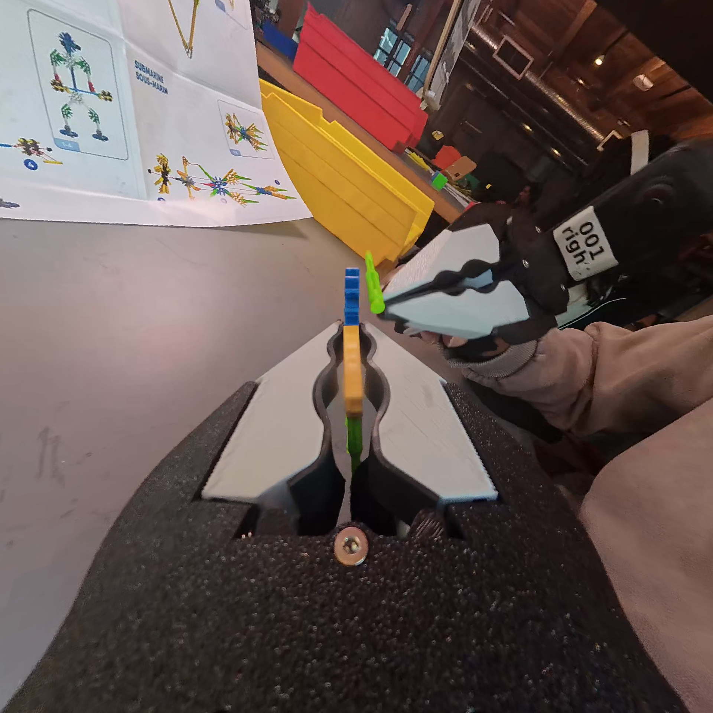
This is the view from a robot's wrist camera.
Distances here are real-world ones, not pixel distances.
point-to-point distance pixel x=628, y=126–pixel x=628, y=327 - 232.2 inches
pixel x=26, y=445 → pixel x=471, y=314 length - 8.1 inches
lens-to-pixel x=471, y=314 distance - 6.0 inches
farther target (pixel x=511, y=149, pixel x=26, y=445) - pixel x=511, y=149
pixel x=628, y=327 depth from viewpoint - 37.2 inches
